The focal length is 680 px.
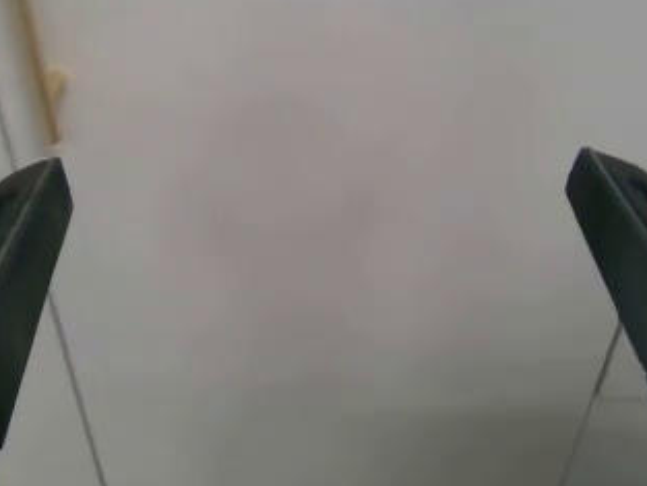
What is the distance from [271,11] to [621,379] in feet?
1.270

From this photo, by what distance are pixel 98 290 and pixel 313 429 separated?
216 millimetres

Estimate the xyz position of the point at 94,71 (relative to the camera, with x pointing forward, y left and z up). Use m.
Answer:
(0.358, 0.127, 0.095)

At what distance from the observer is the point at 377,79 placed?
36.8cm

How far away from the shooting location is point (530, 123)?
0.388 meters

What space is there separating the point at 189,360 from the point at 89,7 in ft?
0.900

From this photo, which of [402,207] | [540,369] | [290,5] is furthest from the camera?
[540,369]

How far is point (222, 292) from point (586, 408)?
30.7 centimetres

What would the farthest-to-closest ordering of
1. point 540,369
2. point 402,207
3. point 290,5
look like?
point 540,369
point 402,207
point 290,5

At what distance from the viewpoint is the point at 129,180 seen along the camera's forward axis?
15.90 inches

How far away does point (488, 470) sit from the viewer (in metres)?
0.603

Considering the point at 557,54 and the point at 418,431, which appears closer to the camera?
the point at 557,54

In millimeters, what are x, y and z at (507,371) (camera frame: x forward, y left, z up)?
(520, -137, -95)

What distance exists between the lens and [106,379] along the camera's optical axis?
1.705 ft

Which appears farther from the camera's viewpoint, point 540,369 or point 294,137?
point 540,369

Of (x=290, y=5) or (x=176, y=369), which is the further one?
(x=176, y=369)

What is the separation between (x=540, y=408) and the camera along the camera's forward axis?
21.63 inches

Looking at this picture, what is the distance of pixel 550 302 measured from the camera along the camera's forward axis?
18.83 inches

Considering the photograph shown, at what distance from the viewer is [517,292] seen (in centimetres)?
47.1

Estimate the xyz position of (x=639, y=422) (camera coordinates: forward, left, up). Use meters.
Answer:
(0.568, -0.255, -0.145)

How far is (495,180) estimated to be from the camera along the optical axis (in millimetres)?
413

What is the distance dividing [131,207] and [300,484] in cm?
32.8

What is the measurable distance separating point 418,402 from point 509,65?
28.4cm
